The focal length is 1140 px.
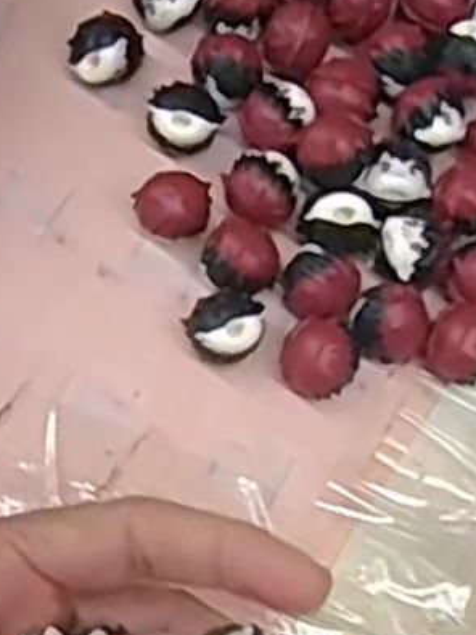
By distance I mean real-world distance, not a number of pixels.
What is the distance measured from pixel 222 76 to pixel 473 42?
68 mm

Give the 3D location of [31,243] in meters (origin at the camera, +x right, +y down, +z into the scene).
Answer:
(-0.056, -0.020, 0.309)

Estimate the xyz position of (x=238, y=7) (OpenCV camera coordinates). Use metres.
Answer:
(0.000, -0.085, 0.321)

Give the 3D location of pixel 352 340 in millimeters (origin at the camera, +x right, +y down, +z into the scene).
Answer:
(29, 6, 295)

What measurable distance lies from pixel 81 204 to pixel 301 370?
78 millimetres

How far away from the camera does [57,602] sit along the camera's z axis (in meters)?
0.243

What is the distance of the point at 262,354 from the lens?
305mm

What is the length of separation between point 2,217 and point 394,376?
0.114m

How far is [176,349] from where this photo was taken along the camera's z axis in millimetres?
303

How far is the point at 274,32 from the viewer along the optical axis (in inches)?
12.60

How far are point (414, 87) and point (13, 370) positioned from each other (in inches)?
5.21

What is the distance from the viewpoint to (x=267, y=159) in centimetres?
30.7

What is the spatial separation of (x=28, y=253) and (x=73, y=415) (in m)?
0.048

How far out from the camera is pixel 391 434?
300 millimetres

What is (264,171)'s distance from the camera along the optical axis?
303 millimetres

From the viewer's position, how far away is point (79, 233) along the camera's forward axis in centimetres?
31.2

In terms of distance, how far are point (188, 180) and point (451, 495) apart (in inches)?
4.18

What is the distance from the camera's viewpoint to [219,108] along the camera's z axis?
31.8 cm
